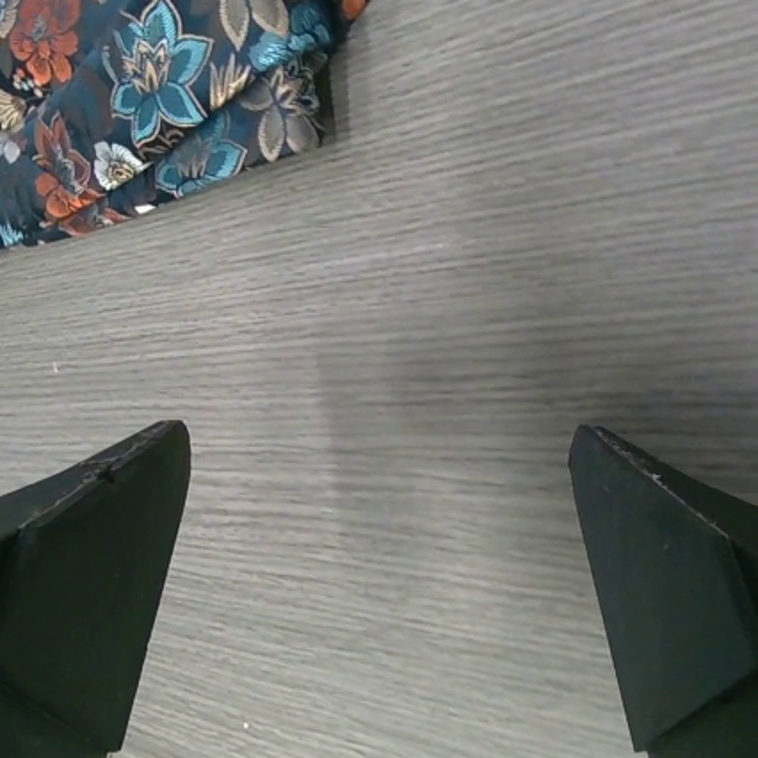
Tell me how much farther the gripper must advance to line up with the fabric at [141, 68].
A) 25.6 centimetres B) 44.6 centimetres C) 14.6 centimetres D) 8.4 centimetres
D

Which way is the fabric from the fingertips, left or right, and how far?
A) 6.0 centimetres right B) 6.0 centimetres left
B

